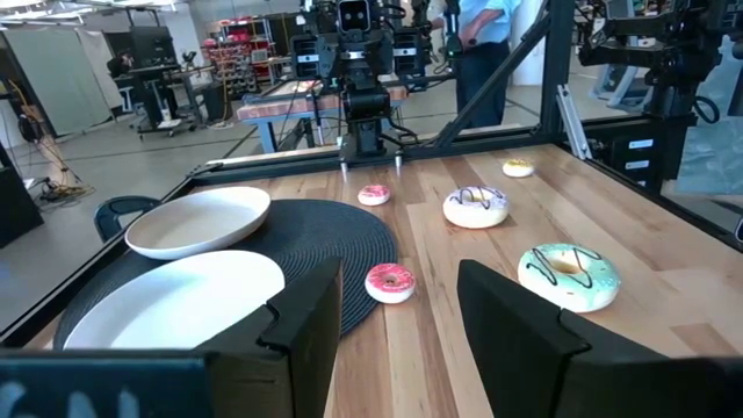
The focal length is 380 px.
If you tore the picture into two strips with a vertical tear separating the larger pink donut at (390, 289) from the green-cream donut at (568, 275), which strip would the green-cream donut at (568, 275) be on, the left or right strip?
right
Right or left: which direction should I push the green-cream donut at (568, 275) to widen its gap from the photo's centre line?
right
